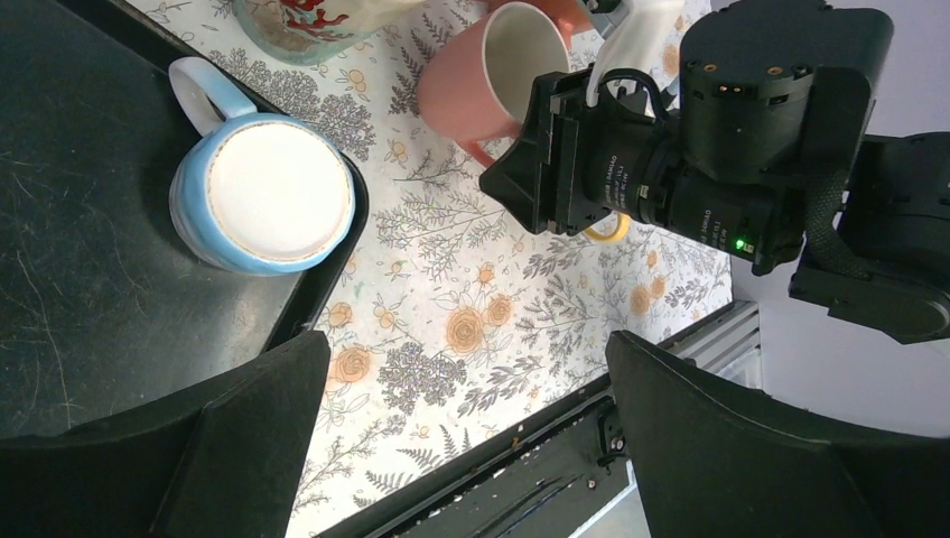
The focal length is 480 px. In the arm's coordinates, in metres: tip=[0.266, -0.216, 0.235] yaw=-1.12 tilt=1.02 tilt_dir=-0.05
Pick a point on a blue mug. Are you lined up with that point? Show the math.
Blue mug: pixel (263, 191)
Going straight down, the gripper lands at: (270, 294)
Gap right in the picture ≈ -0.026 m
Gap up in the picture ≈ 0.057 m
Picture right, in the arm's axes = (cos(yaw), sin(yaw)) = (cos(-1.12), sin(-1.12)) = (0.436, -0.900)
Picture up, in the arm's axes = (-sin(yaw), cos(yaw)) = (0.900, 0.436)
Move = gap right × picture right + gap up × picture up = -0.026 × (0.436, -0.900) + 0.057 × (0.900, 0.436) = (0.040, 0.048) m
Target = tip + move = (0.266, -0.216) + (0.040, 0.048) = (0.306, -0.168) m
Distance to move = √(0.040² + 0.048²) = 0.062 m
Lined up (within 0.02 m)? 0.062 ≥ 0.02, so no
